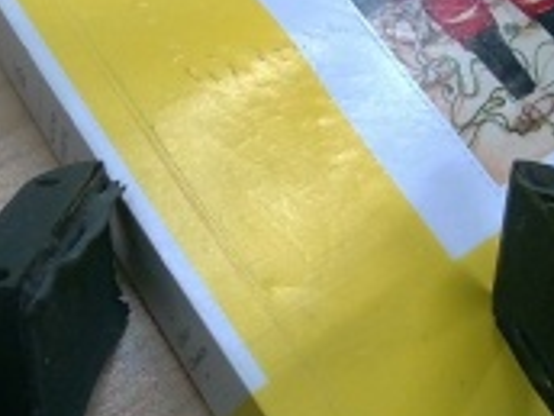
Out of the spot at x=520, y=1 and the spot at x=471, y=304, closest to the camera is the spot at x=471, y=304.
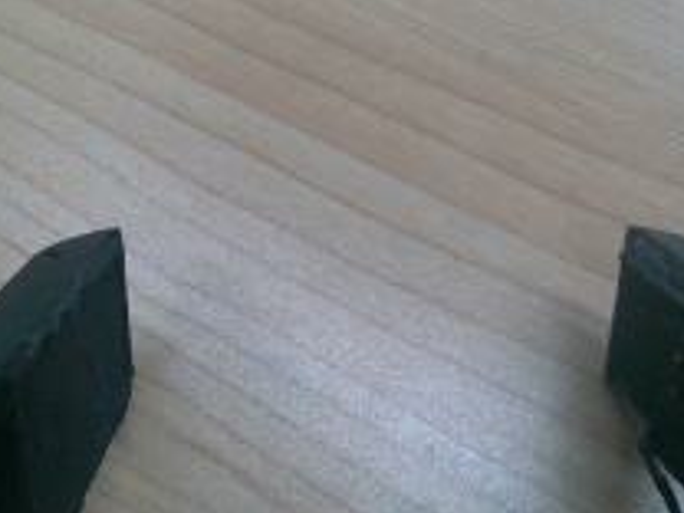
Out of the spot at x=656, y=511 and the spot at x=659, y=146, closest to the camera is the spot at x=656, y=511.
